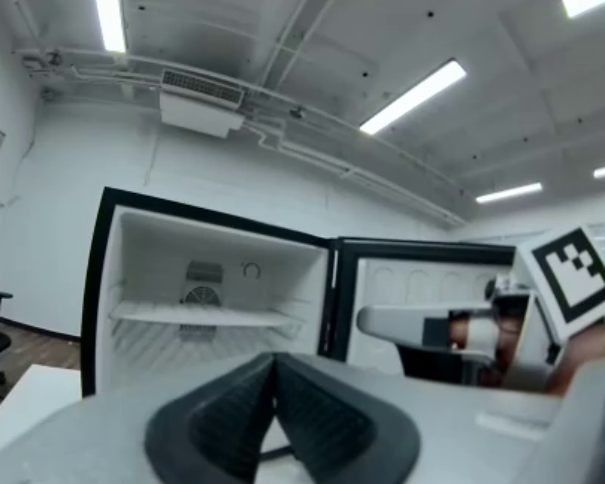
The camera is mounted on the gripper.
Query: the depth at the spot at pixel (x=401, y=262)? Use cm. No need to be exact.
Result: Approx. 39 cm.
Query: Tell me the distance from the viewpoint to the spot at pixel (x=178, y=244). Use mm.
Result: Approx. 450 mm.
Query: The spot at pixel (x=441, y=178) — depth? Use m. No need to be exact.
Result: Approx. 4.31 m.
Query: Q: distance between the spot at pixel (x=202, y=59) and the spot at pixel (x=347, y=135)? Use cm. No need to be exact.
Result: Approx. 223 cm.
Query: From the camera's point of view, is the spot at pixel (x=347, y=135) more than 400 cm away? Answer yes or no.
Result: No.
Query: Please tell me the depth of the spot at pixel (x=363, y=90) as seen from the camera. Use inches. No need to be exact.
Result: Approx. 106 in.
